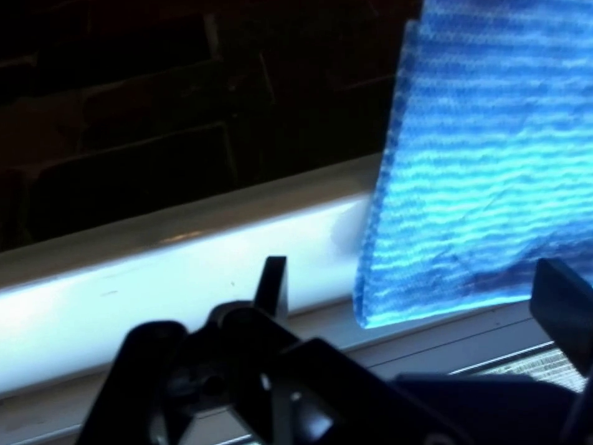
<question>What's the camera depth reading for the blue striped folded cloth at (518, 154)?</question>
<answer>6.3 inches.</answer>
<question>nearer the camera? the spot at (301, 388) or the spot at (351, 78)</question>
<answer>The spot at (301, 388).</answer>
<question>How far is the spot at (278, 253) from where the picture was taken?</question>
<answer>7.3 inches.</answer>
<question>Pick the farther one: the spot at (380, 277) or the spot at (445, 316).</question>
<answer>The spot at (445, 316).</answer>
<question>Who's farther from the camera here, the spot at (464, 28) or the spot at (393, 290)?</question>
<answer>The spot at (393, 290).</answer>
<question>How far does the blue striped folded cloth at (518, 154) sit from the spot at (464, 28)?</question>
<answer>2.2 inches.</answer>
